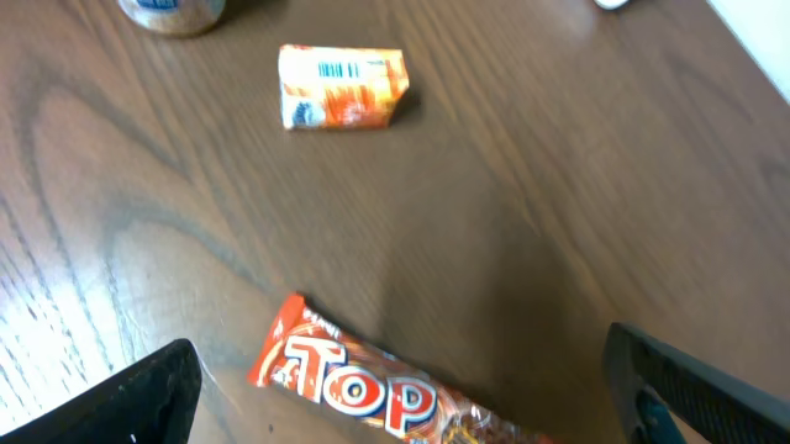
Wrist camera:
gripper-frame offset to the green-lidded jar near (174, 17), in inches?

Using the gripper's own axes, the move from the fingertips to the green-lidded jar near (174, 17) is 5 inches to the left, 3 inches up and 8 inches forward.

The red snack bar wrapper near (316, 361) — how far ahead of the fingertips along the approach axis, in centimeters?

Roughly 9 centimeters.

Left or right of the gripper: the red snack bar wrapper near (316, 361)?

That's left.

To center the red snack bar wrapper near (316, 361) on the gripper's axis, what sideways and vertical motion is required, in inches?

You'd move 2 inches to the left and 4 inches down.

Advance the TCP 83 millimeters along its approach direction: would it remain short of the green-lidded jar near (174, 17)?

Yes.

